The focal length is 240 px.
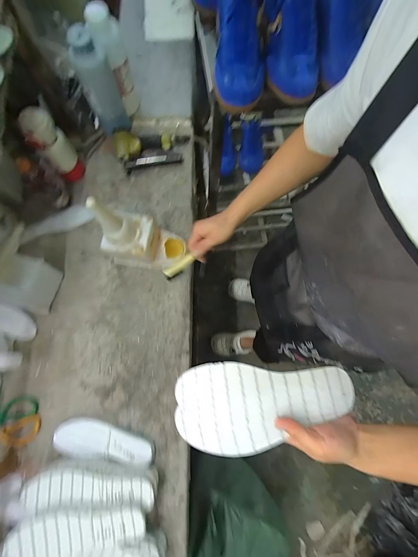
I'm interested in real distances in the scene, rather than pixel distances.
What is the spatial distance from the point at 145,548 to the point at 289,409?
0.469 m

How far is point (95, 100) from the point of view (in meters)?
0.638

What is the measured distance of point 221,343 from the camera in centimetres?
125.1

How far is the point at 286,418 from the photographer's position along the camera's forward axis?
1.066 ft

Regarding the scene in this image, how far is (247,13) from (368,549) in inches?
75.92

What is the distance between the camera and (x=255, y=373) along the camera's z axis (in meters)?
0.347

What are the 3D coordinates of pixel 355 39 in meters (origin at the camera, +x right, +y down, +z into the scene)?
(0.251, -0.411, 0.418)

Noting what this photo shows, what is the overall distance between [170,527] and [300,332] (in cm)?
55.0

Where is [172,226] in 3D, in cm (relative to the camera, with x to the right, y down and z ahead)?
(-11.0, -15.5, 72.2)

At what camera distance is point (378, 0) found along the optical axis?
398mm

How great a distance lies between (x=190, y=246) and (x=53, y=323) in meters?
0.433

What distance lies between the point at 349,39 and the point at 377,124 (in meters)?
0.366

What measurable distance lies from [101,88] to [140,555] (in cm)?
106.4

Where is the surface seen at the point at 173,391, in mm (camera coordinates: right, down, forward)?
(-93, 295, 633)

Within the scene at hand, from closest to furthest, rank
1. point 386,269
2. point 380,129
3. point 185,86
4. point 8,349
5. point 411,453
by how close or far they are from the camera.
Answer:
point 380,129, point 386,269, point 411,453, point 8,349, point 185,86

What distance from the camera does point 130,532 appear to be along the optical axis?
19.52 inches

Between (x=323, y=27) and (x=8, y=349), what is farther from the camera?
(x=8, y=349)

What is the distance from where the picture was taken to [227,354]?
123.5 centimetres

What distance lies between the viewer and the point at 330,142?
313mm

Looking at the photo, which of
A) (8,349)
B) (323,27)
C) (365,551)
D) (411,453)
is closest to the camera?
(411,453)

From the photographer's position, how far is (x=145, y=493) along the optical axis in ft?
1.668

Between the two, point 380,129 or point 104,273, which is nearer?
point 380,129

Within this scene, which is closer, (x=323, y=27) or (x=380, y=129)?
(x=380, y=129)
